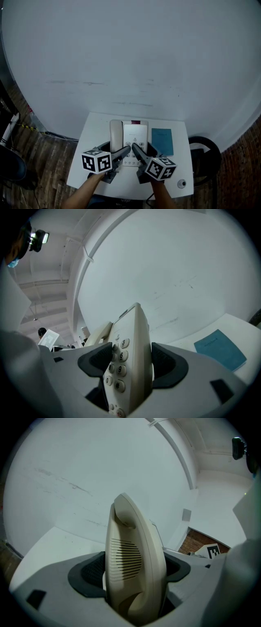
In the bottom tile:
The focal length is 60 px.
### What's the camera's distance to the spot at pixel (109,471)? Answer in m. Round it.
roughly 0.30m

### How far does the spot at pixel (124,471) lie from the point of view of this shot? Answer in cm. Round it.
roughly 33cm

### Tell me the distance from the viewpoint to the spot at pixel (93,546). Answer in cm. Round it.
roughly 36cm

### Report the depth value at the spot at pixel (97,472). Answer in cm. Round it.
roughly 27cm

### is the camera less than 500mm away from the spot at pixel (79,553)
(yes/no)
yes

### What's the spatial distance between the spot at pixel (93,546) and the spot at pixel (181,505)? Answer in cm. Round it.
roughly 124cm

